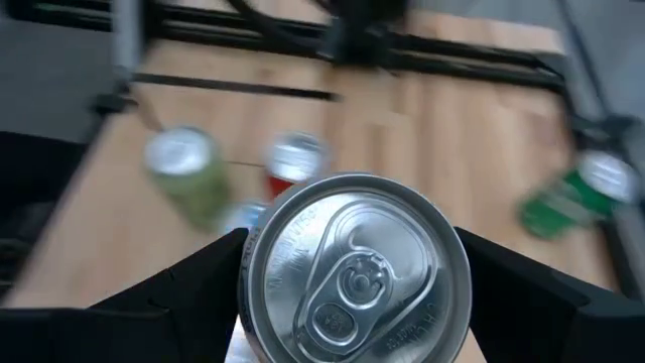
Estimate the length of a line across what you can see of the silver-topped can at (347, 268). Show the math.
True size ≈ 5.7 cm
Edges: (241, 268), (469, 268)
Size in pixels = 469 - 241 = 228 px
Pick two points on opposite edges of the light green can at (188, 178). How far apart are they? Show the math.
True size ≈ 5.7 cm
Edges: (168, 196), (219, 153)
Size in pixels = √((219 - 168)² + (196 - 153)²) = 67 px
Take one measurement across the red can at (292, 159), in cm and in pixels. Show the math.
True size ≈ 5.6 cm
Edges: (266, 173), (322, 144)
Size in pixels = √((322 - 266)² + (173 - 144)²) = 63 px
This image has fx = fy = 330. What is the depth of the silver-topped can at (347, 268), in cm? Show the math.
Depth = focal length × true size / size in pixels = 330 × 5.7 / 228 = 8.2 cm
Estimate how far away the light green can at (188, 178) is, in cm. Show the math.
Depth = focal length × true size / size in pixels = 330 × 5.7 / 67 = 28.1 cm
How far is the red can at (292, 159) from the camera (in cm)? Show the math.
Depth = focal length × true size / size in pixels = 330 × 5.6 / 63 = 29.3 cm
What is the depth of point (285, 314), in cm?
7.8
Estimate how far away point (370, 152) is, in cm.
49.1
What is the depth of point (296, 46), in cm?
57.4
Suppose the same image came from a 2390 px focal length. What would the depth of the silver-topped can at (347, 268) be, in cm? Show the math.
Depth = focal length × true size / size in pixels = 2390 × 5.7 / 228 = 59.8 cm
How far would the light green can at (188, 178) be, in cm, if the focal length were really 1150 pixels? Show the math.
Depth = focal length × true size / size in pixels = 1150 × 5.7 / 67 = 97.8 cm
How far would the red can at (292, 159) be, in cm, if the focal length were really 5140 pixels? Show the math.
Depth = focal length × true size / size in pixels = 5140 × 5.6 / 63 = 456.9 cm
